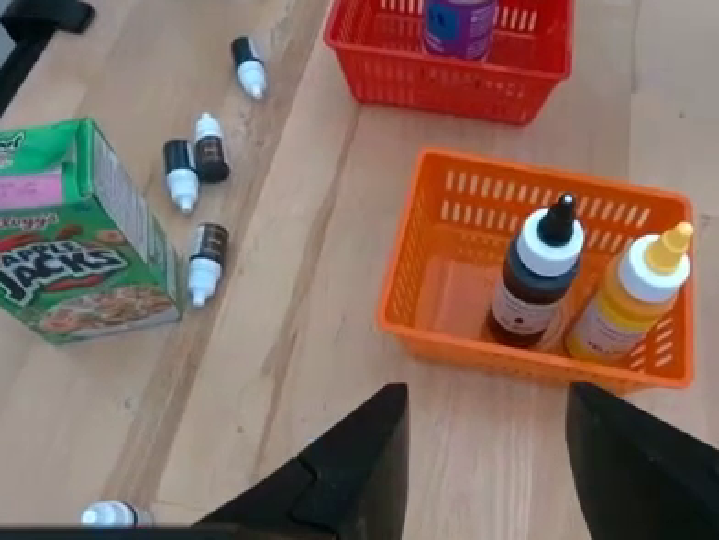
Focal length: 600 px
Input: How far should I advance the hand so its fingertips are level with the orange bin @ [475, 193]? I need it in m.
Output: Roughly 0.248 m.
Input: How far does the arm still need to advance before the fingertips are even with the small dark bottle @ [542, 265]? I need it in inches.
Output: Roughly 5.9 in.
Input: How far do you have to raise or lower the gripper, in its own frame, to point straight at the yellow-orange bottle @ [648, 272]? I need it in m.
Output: Down by 0.020 m.
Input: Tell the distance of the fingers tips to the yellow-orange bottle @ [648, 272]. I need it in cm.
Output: Roughly 17.0 cm.
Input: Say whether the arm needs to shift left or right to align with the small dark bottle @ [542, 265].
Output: Right.
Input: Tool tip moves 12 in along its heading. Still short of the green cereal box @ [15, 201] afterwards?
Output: No.
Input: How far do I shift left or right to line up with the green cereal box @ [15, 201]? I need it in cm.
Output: Left by 16.9 cm.
